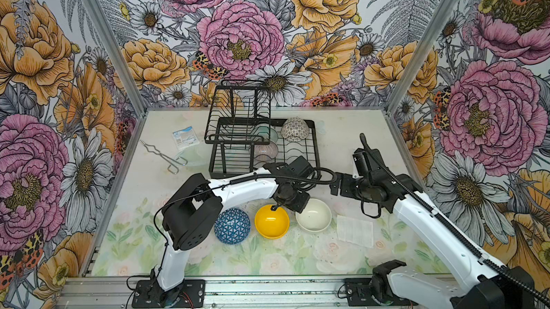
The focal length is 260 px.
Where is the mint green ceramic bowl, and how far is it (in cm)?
(265, 132), 81.8 cm
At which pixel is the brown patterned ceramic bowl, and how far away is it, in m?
(294, 129), 1.120 m
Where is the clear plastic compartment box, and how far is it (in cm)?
(355, 231), 87.2 cm
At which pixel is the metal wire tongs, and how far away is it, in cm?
(173, 163), 104.8 cm
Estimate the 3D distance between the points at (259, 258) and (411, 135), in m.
0.82
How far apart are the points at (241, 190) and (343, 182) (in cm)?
33.7
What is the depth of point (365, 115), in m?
1.23
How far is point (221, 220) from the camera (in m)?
0.86
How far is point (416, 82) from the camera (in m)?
1.10
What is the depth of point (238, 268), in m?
0.80
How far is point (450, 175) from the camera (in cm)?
90.5
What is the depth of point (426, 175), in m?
1.03
